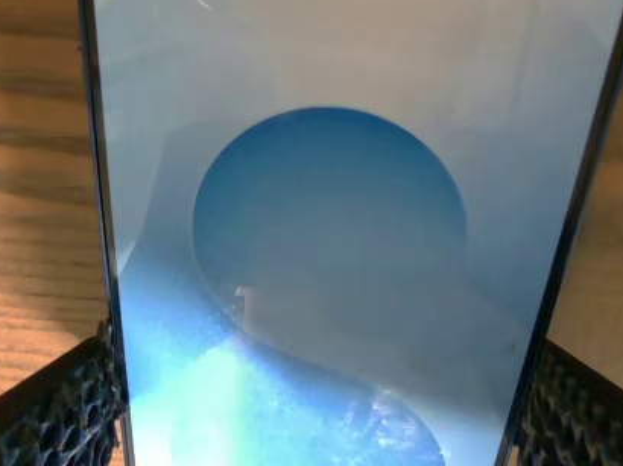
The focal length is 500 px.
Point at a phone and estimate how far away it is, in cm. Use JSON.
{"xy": [356, 72], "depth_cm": 7.0}
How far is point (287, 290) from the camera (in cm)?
8.3
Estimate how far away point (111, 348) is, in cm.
9.0
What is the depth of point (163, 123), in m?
0.074
